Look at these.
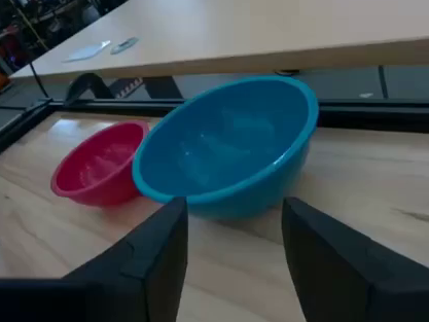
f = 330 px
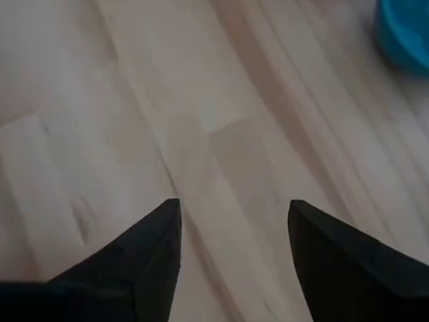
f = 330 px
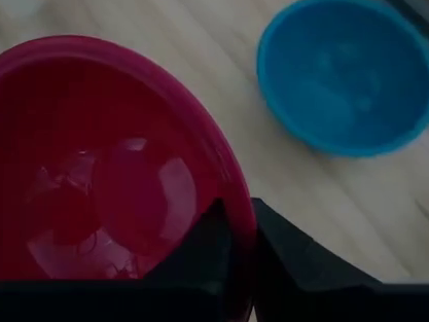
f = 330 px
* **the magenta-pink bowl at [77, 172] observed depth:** 13.6 centimetres
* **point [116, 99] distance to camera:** 12.1 centimetres
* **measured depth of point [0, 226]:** 13.2 centimetres
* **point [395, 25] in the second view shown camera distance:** 29.3 centimetres
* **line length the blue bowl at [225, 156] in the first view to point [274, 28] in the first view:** 24.7 centimetres
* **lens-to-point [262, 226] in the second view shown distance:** 31.6 centimetres
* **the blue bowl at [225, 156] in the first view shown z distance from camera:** 32.7 centimetres
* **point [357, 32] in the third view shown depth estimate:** 31.9 centimetres
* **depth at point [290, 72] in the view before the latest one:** 34.7 centimetres
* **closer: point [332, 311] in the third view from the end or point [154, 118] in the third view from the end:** Point [332, 311] in the third view from the end
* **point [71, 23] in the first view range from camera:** 381.6 centimetres
